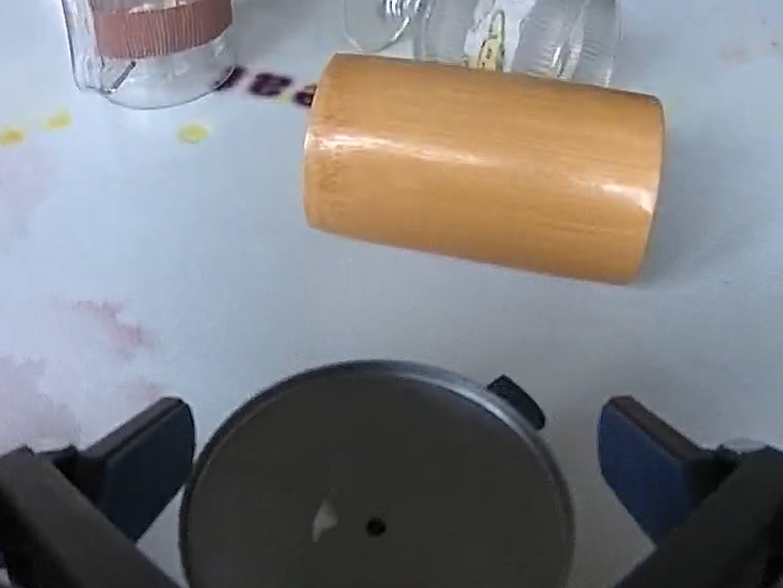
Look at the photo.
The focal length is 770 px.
Prompt: The bamboo cup at pixel 481,166 — real length? Measure in centimetres.
Response: About 11.7 cm

Prompt: width of the bamboo cup at pixel 481,166? Measure in centimetres.
Response: About 6.5 cm

Prompt: What's the camera's distance to the bamboo cup at pixel 481,166? Measure in centimetres.
Response: About 24.7 cm

